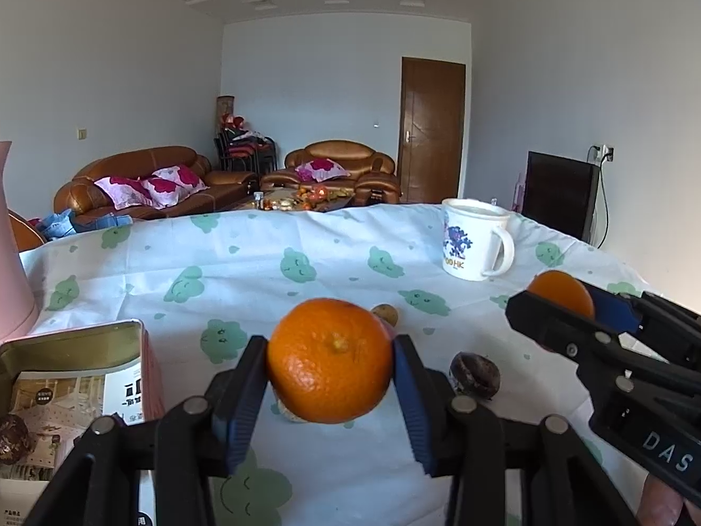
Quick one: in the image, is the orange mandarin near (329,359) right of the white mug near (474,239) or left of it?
left
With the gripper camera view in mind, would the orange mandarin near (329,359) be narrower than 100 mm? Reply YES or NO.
YES
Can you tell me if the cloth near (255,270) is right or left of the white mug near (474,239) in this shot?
left
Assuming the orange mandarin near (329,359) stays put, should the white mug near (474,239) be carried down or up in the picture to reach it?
down
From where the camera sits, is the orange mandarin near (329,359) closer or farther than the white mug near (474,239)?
closer
